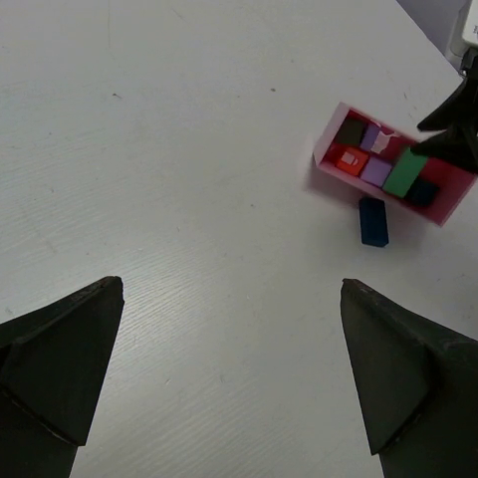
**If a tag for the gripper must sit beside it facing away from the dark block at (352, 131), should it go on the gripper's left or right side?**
left

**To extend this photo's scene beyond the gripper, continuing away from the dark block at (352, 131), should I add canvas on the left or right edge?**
left

